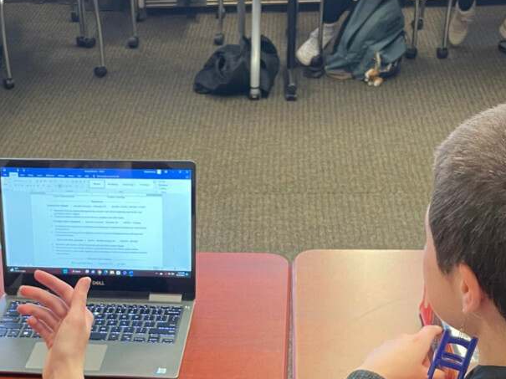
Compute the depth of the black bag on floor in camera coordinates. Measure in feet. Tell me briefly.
Depth: 14.6 ft.

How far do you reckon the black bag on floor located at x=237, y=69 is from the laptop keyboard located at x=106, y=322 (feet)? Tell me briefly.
Best guess: 8.7 ft.

